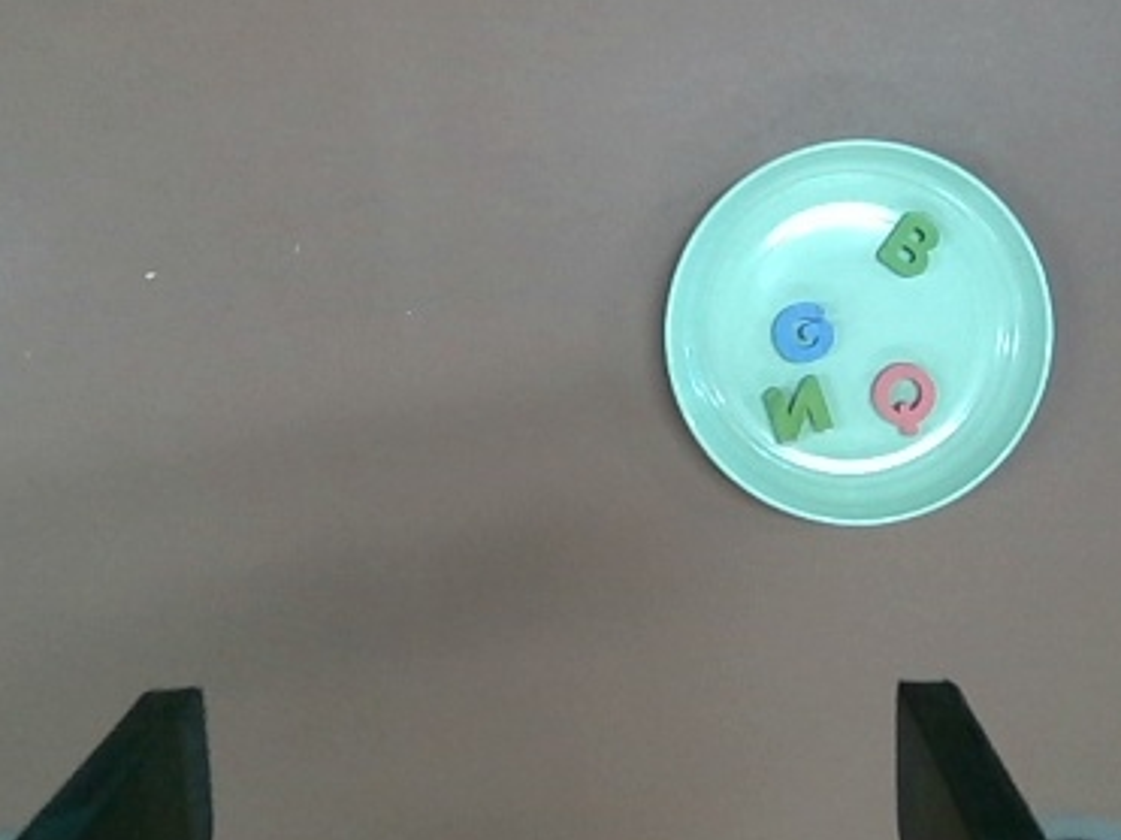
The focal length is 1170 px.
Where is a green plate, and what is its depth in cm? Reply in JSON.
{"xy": [859, 303], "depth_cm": 61.8}
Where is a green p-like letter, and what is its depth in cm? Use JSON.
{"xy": [907, 246], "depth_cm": 61.3}
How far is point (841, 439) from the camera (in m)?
0.616
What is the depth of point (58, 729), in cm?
64.6
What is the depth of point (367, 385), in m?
0.633
